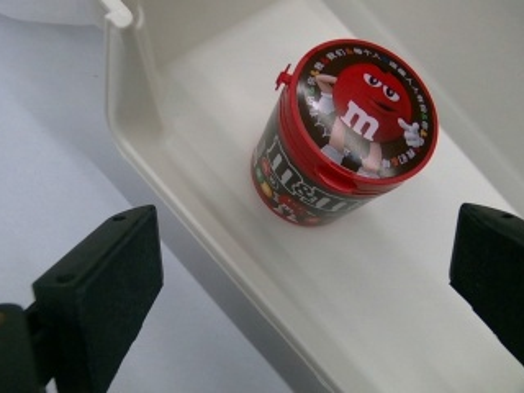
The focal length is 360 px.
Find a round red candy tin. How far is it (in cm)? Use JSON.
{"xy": [347, 141], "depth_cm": 13.2}
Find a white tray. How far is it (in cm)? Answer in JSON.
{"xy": [343, 282], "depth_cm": 19.8}
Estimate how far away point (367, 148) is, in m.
0.13
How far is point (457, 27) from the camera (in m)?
0.22
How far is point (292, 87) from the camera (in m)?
0.14
